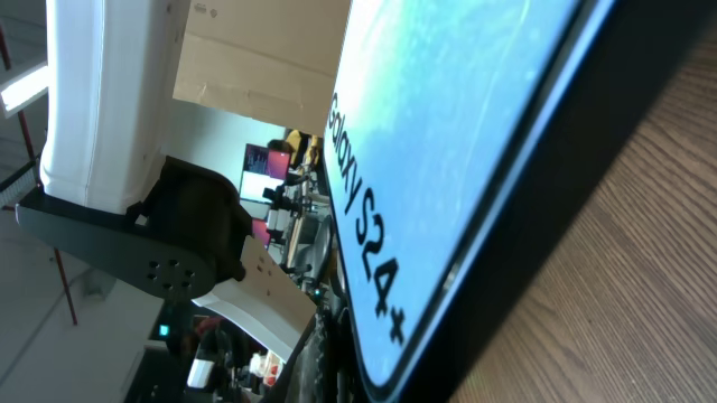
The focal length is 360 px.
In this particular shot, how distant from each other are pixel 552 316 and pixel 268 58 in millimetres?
696

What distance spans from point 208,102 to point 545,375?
0.787 meters

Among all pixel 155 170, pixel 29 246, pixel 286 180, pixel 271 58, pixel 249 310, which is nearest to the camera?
pixel 155 170

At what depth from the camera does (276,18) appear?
723 mm

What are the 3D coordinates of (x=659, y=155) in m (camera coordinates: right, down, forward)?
(0.217, -0.032, 0.257)

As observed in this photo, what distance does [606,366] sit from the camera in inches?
10.22

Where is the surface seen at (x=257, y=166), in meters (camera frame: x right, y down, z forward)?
(-0.857, -0.296, 3.168)

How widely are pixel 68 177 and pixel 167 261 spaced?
7.9cm

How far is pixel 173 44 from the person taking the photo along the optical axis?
207mm

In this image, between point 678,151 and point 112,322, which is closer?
point 678,151

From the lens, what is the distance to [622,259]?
0.873 ft

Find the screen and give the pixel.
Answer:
(448, 134)

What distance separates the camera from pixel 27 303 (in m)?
3.392

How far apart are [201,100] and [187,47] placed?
109 millimetres

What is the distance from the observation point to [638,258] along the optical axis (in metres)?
0.255

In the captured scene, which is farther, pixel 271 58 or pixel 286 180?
pixel 286 180

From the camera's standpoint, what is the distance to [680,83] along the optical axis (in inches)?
9.99

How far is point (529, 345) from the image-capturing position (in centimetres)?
33.4
